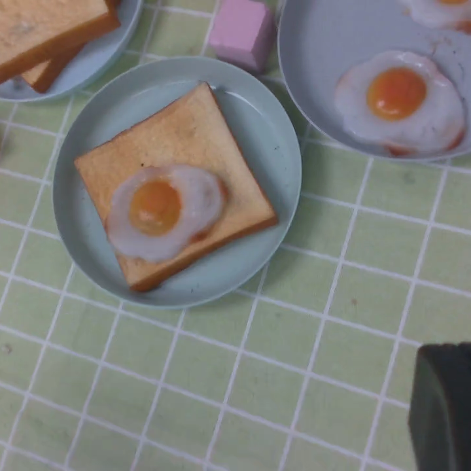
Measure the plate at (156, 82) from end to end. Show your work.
True size ≈ 18.3 cm
Edge pixels: (119, 297), (234, 66)
Apparent size = √((234 - 119)² + (297 - 66)²) = 258 px
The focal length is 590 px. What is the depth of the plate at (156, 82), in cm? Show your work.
Depth = focal length · true size / apparent size = 590 · 18.3 / 258 = 41.8 cm
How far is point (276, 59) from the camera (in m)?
0.435
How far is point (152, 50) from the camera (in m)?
0.468
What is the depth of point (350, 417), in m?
0.380
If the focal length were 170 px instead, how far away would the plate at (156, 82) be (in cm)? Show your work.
Depth = focal length · true size / apparent size = 170 · 18.3 / 258 = 12.1 cm
